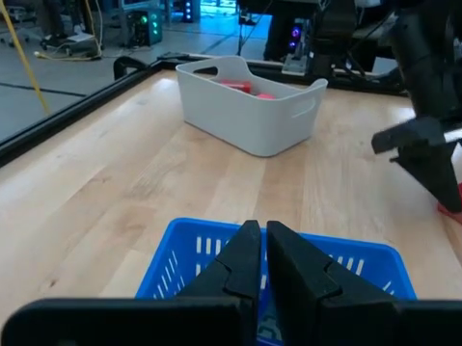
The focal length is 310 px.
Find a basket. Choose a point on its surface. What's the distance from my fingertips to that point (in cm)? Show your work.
Where the fingertips would meet: pixel (261, 231), depth ≈ 11.0 cm
Basket: pixel (262, 124), depth ≈ 38.0 cm
Ahead = object depth − fingertip depth = 38.0 − 11.0 = 27.0 cm
Right of the fingertips ≈ 2.7 cm
Down from the fingertips ≈ -8.2 cm
Distance = √(ahead² + right² + down²) = √(27.0² + 2.7² + (-8.2)²) = 28.3 cm
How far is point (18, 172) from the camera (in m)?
0.363
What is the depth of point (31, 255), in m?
0.261
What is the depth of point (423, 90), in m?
0.314
